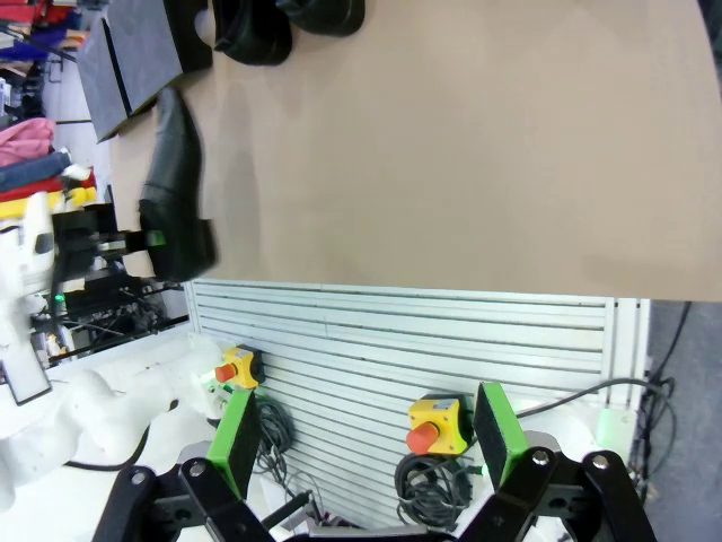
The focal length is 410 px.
1. Looking at this photo, what's the depth of the stand at pixel column 130, row 55? Answer in m. Leave out the unit.
0.596
2. Please tell me the depth of the surface at column 704, row 221 as seen from the camera. Answer in m. Leave out the unit.
0.257
3. between the yellow button boxes at pixel column 434, row 422 and the surface at column 458, row 35 which is further from camera
yellow button boxes at pixel column 434, row 422
4. depth of the surface at column 283, row 420
Answer in m. Leave out the unit.
0.889
5. What distance is the surface at column 641, row 156 from the camera at? Answer in m. Leave out the unit.
0.281
6. Which is nearer to us in this shot, the surface at column 112, row 58 or the surface at column 264, row 501?
surface at column 112, row 58
7. How far does the surface at column 218, row 62 lie from the point of view of this shot? Answer in m. Leave out the unit.
0.575
